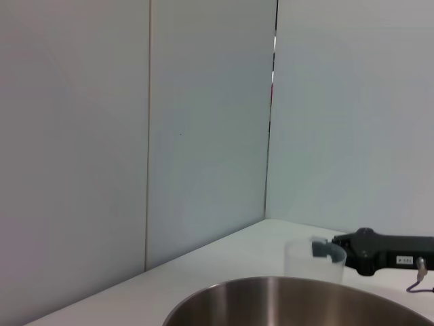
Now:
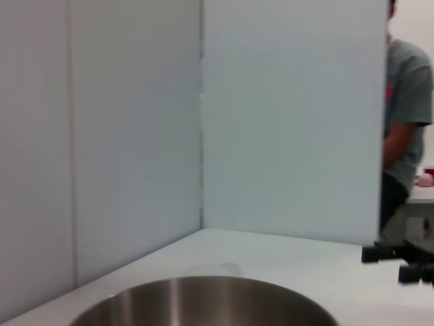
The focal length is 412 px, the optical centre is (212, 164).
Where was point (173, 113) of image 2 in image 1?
[247, 96]
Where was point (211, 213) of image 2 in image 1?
[275, 203]
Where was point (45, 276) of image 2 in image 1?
[120, 257]
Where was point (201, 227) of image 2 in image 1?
[264, 216]
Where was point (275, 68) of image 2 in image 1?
[360, 52]
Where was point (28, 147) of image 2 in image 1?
[112, 124]
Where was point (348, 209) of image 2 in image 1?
[432, 210]
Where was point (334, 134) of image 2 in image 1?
[422, 127]
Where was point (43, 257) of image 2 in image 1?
[120, 237]
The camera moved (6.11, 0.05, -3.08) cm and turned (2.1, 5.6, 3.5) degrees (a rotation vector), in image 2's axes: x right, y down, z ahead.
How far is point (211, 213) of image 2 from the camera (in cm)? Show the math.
In image 1: (275, 203)
Lens distortion: small
Corrected for the turn = (275, 203) rotated by (-2.1, -5.6, -3.5) degrees = (237, 215)
Parallax in x = 237 − 211 = 26 px
Pixels from centre = 237 − 212 = 25 px
Depth = (focal length × move right − pixels from centre × move ahead) ÷ parallax = (412 × 6.11 − 25 × (-3.08)) ÷ 26 = (2517.32 − (-77)) ÷ 26 = 2594.32 ÷ 26 = 99.8 cm
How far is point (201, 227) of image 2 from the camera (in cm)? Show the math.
In image 1: (264, 216)
Lens distortion: small
Corrected for the turn = (264, 216) rotated by (-2.1, -5.6, -3.5) degrees = (227, 229)
Parallax in x = 227 − 201 = 26 px
Pixels from centre = 227 − 212 = 15 px
Depth = (focal length × move right − pixels from centre × move ahead) ÷ parallax = (412 × 6.11 − 15 × (-3.08)) ÷ 26 = (2517.32 − (-46.2)) ÷ 26 = 2563.52 ÷ 26 = 98.6 cm
